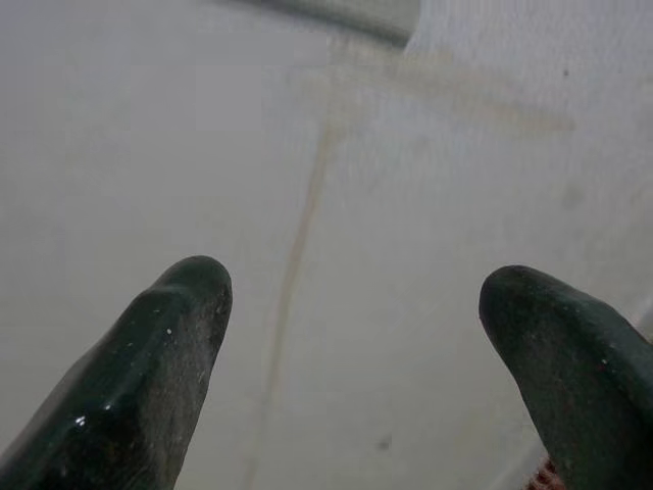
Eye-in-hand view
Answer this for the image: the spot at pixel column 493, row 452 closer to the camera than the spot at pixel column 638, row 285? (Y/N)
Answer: N
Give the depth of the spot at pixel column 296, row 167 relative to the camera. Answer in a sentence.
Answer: In this image, the depth of the spot at pixel column 296, row 167 is roughly 28.8 centimetres.
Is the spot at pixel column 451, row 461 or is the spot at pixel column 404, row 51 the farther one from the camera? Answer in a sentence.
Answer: Of the spot at pixel column 451, row 461 and the spot at pixel column 404, row 51, the one sitting further away is the spot at pixel column 451, row 461.
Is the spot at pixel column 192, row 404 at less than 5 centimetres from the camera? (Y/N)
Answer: N
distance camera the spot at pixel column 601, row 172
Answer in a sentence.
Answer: The spot at pixel column 601, row 172 sits 29.0 centimetres from the camera.
